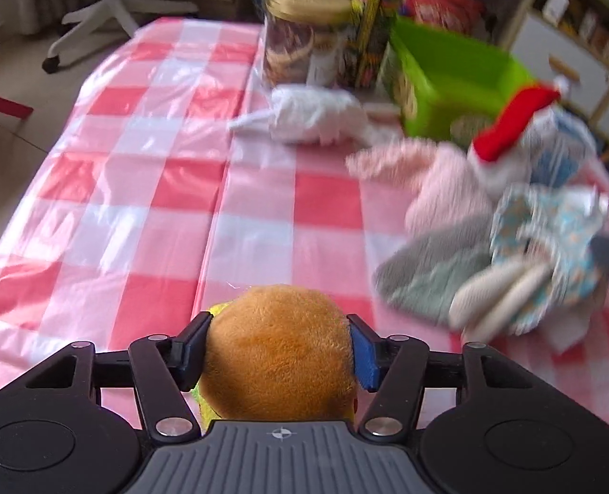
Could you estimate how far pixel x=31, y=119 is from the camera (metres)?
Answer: 0.682 m
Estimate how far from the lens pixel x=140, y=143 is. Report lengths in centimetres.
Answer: 27.9 cm
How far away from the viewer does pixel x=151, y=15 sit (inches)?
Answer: 40.0 in
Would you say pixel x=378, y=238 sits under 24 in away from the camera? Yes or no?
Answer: yes
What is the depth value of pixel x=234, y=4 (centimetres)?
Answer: 104.1 cm
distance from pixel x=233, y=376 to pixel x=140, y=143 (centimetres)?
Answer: 24.8 cm
